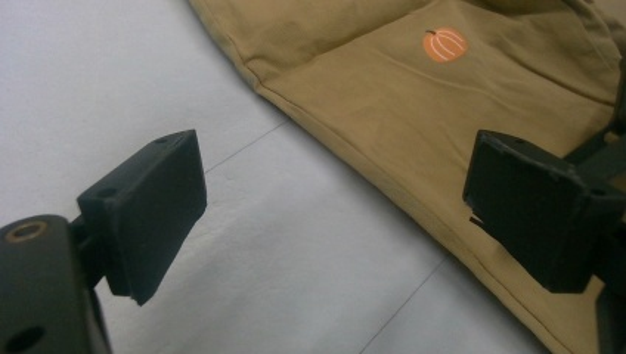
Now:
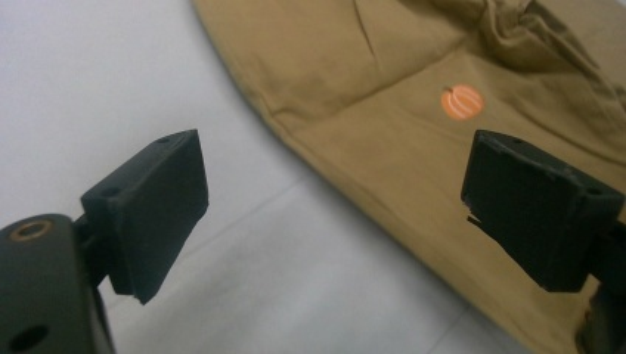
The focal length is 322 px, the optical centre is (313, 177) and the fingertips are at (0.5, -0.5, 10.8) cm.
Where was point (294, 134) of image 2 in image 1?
[267, 83]
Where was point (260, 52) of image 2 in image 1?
out of view
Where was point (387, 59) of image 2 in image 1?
[367, 2]
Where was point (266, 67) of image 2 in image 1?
[237, 11]
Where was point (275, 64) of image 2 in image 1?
[246, 9]
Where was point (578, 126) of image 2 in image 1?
[567, 66]
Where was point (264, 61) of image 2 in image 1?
[236, 5]
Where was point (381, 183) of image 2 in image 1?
[358, 127]
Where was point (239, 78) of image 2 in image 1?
[210, 24]
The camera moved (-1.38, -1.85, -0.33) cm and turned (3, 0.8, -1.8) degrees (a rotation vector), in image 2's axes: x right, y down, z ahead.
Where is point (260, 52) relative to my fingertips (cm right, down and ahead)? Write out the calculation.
Match in image 1: out of view, so can't triangulate
Depth by eye ≈ 17.9 cm
Right of the camera = (x − centre x) × depth ÷ focal length = (260 − 313) × 17.9 ÷ 322 = -2.9 cm
Down from the camera = (y − centre y) × depth ÷ focal length = (52 − 177) × 17.9 ÷ 322 = -6.9 cm
Offset = (right, down, depth) − fingertips = (-2.9, -6.9, 17.9) − (0.5, -0.5, 10.8) = (-3.4, -6.4, 7.1) cm
Would closing now pinch that exact spot? no
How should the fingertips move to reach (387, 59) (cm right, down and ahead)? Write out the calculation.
Match in image 1: (367, 2)
Lens distortion: small
Without the rotation = (367, 2) rotated by (-3, -0.8, 1.8) degrees = (366, 25)
Parallax in y = 25 − 59 = -34 px
Pixels from centre = 25 − 177 = -152 px
Depth = (focal length × move down − pixels from centre × move ahead) ÷ parallax = (322 × (-1.85) − (-152) × (-0.33)) ÷ (-34) = (-595.7 − 50.16) ÷ (-34) = -645.86 ÷ (-34) = 19.0 cm
Right of the camera = (x − centre x) × depth ÷ focal length = (387 − 313) × 19.0 ÷ 322 = 4.4 cm
Down from the camera = (y − centre y) × depth ÷ focal length = (59 − 177) × 19.0 ÷ 322 = -7.0 cm
Offset = (right, down, depth) − fingertips = (4.4, -7.0, 19.0) − (0.5, -0.5, 10.8) = (3.9, -6.5, 8.2) cm
Would closing now pinch that exact spot? no
